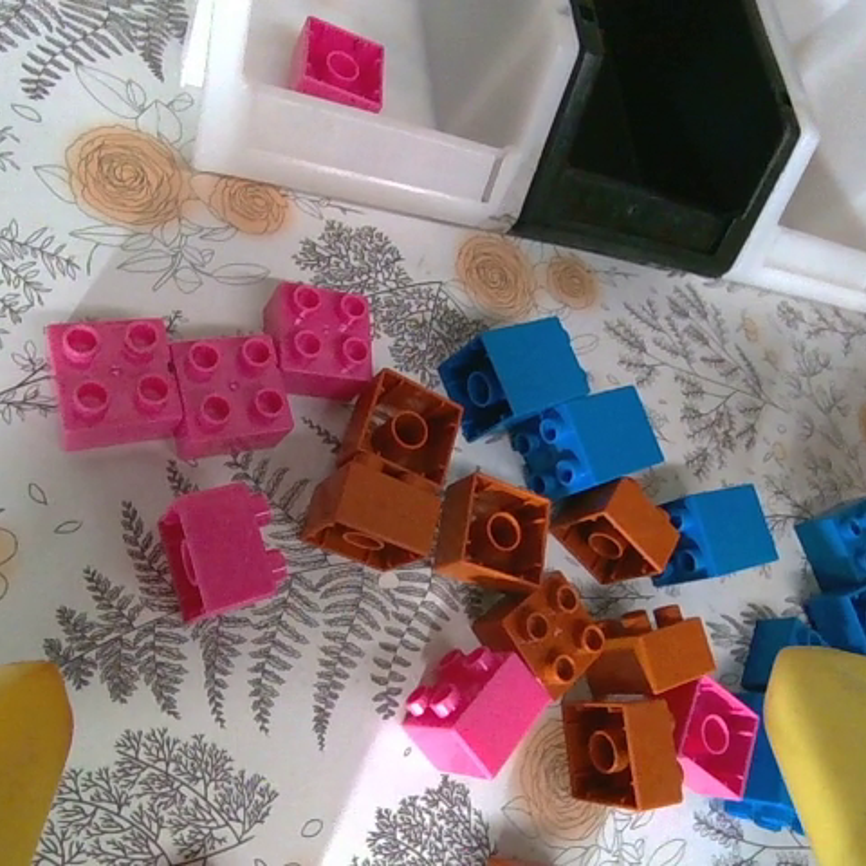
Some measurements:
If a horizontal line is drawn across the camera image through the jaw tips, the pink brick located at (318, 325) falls above it.
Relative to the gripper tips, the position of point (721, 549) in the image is higher.
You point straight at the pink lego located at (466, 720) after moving 16 mm right and 85 mm down.
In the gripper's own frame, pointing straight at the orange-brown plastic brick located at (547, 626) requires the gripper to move down.
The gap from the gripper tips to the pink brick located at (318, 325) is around 154 mm.
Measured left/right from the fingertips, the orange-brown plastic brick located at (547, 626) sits 44 mm right.
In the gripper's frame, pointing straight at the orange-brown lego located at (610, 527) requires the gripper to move down.
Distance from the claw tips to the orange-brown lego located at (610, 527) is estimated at 176 mm.
